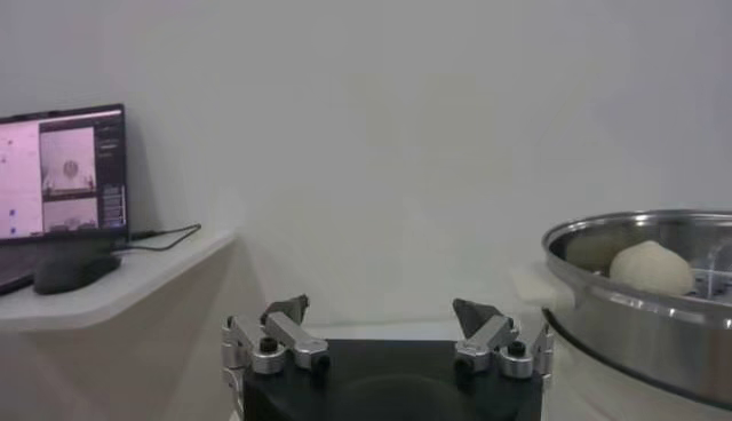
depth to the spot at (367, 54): 66 cm
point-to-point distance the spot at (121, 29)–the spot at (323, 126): 41 cm
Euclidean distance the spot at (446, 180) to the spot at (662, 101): 38 cm
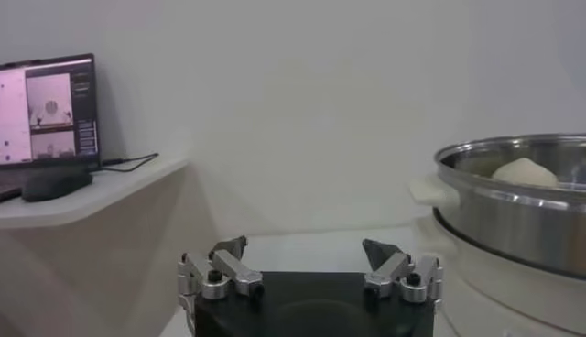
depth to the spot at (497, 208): 27 cm
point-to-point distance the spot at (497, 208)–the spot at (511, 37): 52 cm
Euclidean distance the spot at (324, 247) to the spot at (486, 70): 50 cm
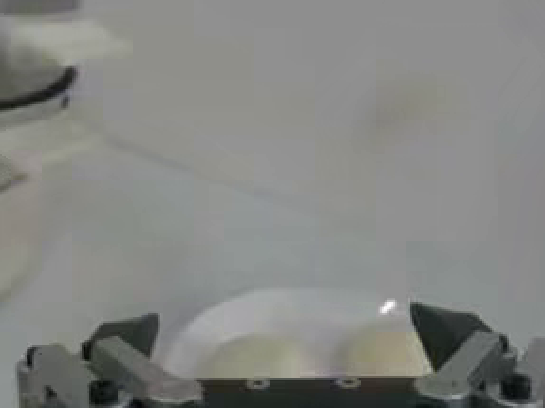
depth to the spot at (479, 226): 67 cm
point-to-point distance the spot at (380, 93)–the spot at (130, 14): 28 cm
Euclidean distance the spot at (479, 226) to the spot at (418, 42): 20 cm
